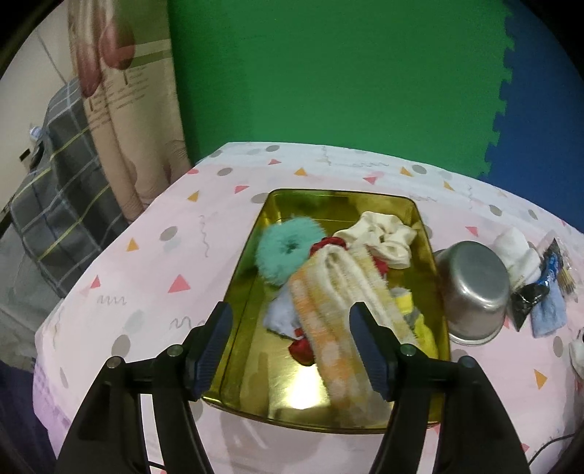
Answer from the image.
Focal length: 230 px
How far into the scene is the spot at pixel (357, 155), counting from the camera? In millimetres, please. Around 417 millimetres
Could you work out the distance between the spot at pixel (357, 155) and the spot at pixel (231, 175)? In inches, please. Around 10.0 inches
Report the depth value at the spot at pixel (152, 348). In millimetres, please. Around 185 millimetres
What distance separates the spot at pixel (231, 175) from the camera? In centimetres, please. Around 40.3 centimetres
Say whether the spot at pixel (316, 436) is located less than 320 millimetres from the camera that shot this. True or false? True
